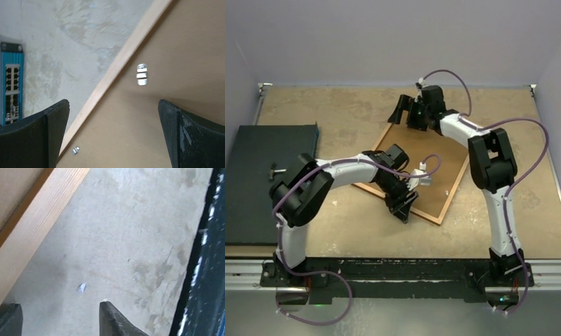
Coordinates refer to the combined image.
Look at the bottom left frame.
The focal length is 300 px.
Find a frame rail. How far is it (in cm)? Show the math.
Position in the image: (55, 200)
Endpoints: (14, 210), (47, 232)
Apparent size = √((47 - 14)² + (232 - 210)²) = 40 px
Actual size ≈ 1.8 cm
Distance = focal length · actual size / apparent size = 300 · 1.8 / 40 = 13.5 cm
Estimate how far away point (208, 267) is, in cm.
24.0
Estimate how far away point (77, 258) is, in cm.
16.6
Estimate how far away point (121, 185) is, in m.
0.17
